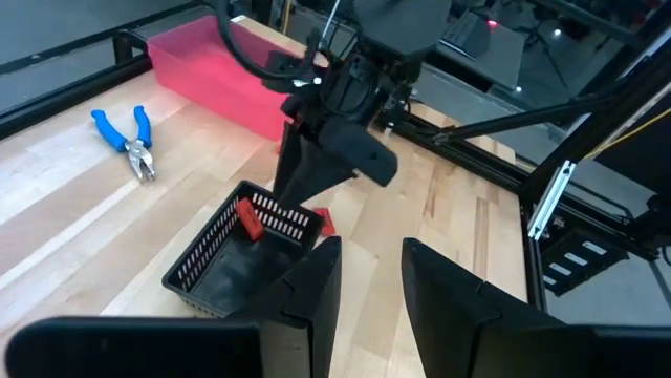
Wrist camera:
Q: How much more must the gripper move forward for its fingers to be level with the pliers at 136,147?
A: 34.2 cm
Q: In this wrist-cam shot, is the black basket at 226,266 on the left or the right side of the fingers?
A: left
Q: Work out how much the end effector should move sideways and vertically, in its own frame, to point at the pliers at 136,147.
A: 27.9 cm left; 4.1 cm down
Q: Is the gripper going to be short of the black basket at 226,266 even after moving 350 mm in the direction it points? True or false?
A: false
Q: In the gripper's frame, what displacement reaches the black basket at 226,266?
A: 14.1 cm left; 15.9 cm down; 24.3 cm forward
